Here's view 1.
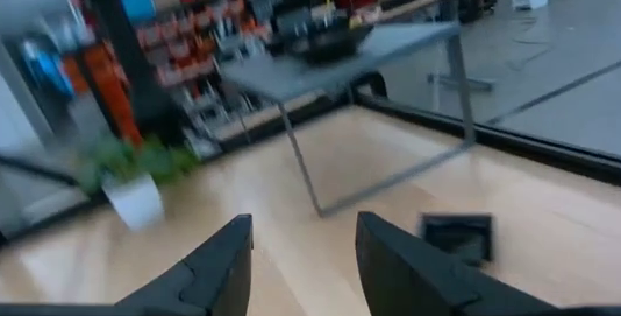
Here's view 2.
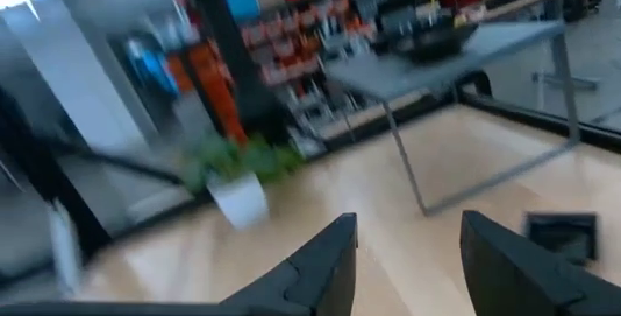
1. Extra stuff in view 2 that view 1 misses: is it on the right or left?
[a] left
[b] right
[a] left
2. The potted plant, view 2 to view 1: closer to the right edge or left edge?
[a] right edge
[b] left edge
[b] left edge
